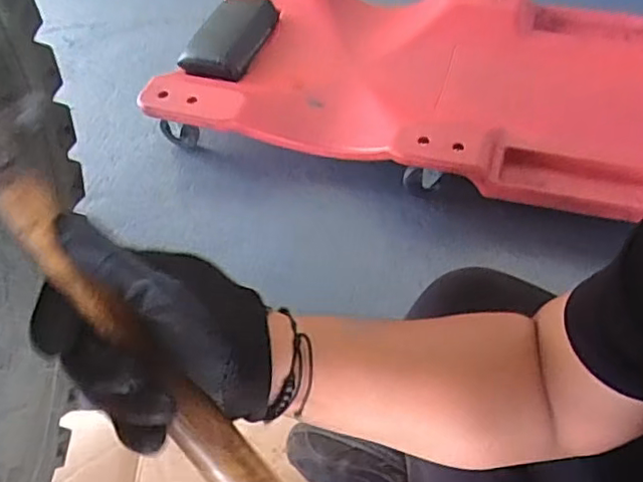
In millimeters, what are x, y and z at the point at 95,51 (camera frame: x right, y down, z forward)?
(-442, -373, 1245)

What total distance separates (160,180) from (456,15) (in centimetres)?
59.1

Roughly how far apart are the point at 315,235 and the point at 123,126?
1.429ft

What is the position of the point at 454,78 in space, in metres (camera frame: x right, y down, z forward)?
(0.229, -0.278, 1.040)

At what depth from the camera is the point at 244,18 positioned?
3.623 feet

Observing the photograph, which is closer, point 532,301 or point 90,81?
point 532,301

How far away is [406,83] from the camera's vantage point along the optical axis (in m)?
1.05

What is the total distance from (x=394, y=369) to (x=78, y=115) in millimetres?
969

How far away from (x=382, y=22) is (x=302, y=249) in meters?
0.46

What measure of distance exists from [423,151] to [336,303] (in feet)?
0.84

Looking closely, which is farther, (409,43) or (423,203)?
(409,43)

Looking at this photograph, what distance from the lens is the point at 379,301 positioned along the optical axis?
0.88 metres

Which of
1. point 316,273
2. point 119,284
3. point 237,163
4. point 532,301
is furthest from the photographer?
point 237,163

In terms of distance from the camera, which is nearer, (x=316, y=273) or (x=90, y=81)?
(x=316, y=273)

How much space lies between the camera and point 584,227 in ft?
2.77

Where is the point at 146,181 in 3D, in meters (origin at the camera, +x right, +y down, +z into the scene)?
(-0.290, -0.099, 1.043)

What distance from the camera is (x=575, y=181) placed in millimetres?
860

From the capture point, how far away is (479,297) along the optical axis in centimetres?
57.1

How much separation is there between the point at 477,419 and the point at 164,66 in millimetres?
1045

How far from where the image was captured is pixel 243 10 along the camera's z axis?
1104 mm

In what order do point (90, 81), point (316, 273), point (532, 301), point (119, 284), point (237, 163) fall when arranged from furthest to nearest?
point (90, 81) → point (237, 163) → point (316, 273) → point (532, 301) → point (119, 284)

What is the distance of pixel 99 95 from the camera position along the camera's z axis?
1.19 m

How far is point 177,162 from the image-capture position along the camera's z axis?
106.2cm
